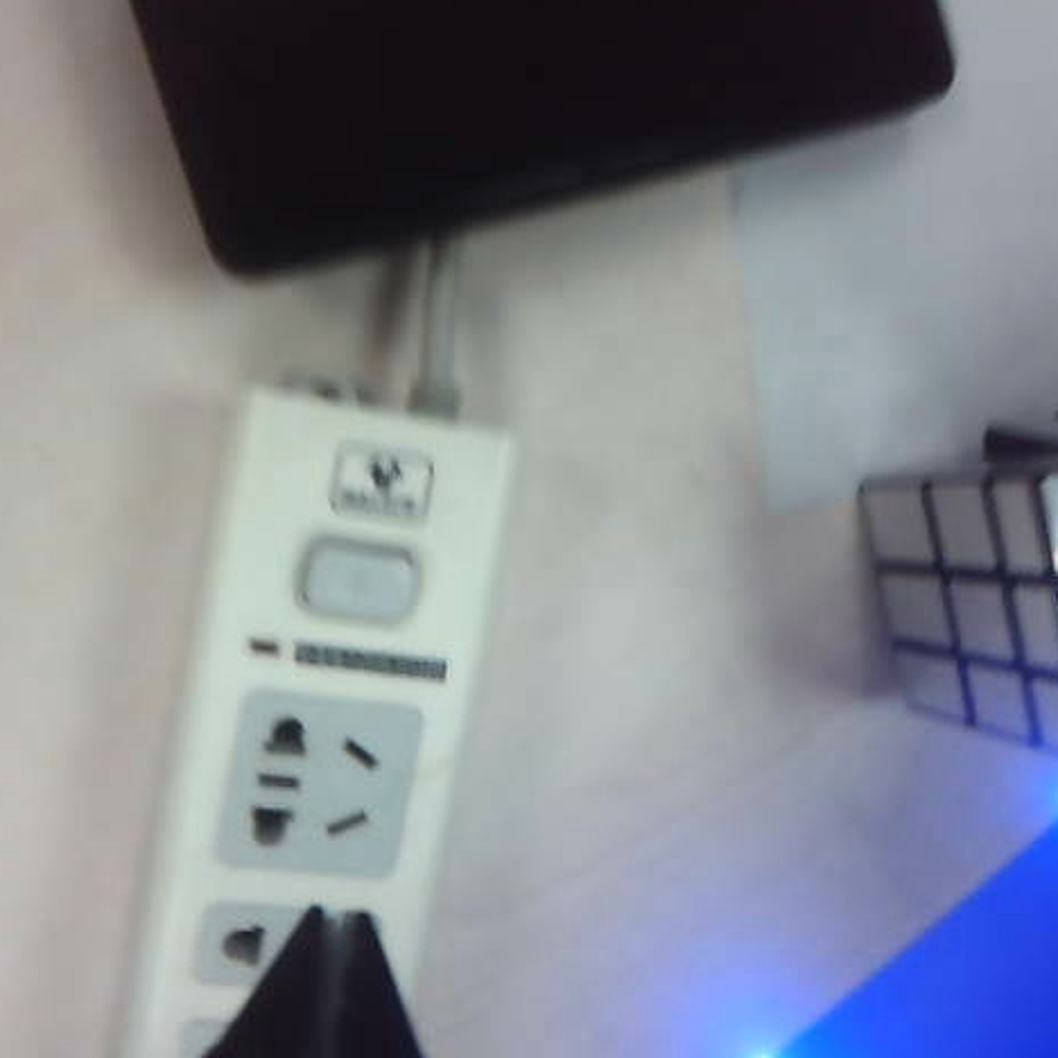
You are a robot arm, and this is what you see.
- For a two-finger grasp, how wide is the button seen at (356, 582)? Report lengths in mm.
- 14 mm
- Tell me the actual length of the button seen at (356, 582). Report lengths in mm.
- Maybe 22 mm.
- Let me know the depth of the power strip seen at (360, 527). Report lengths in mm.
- Roughly 193 mm from the viewpoint.
